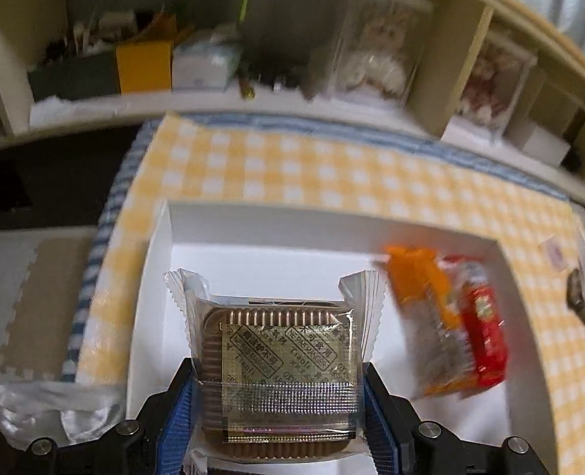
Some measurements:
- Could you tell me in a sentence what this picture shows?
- A black gripper holds a brown ridged item in a clear wrapper over a white open container with an orange packet and a red packet in it, on a yellow and white checked cloth.
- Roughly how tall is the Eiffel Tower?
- About 330 metres
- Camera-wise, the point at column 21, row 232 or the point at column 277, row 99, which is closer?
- The point at column 277, row 99.
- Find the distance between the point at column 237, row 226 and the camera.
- 0.243m.
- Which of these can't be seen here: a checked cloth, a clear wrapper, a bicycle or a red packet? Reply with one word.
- Bicycle
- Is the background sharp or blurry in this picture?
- Rather blurry
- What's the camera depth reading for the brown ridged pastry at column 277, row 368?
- 0.097m.
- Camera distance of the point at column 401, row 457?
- 0.060m.
